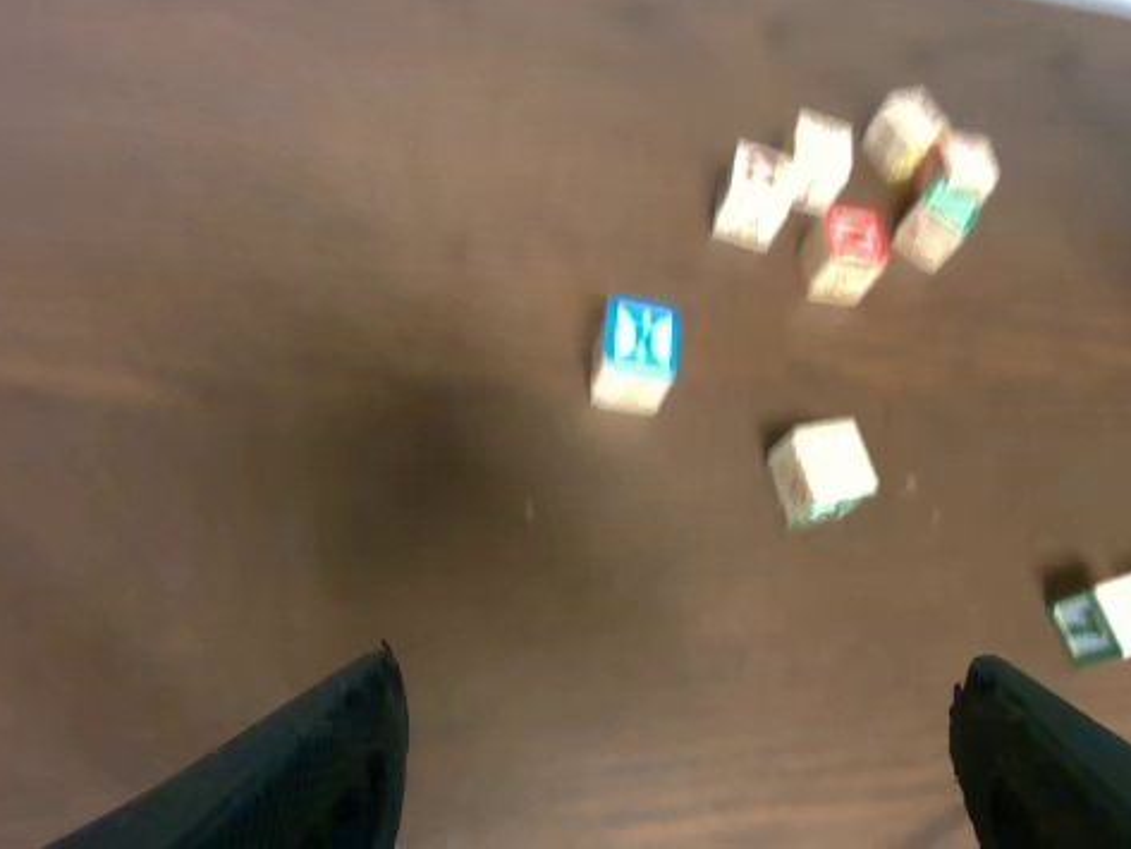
Prompt: Which way along the image's horizontal axis does the bright blue block @ <642, 326> need to go to meet the green-bordered white block @ <1110, 620>? Reply with left or right.
Response: right

Prompt: Assess: is the bright blue block @ <642, 326> narrow enough for a finger spread of 2 in? True or false?
Response: true

Prompt: Vertical direction only, in the image: which way is the green-bordered white block @ <1110, 620> from the bright blue block @ <642, 326>, up or down?
Response: down

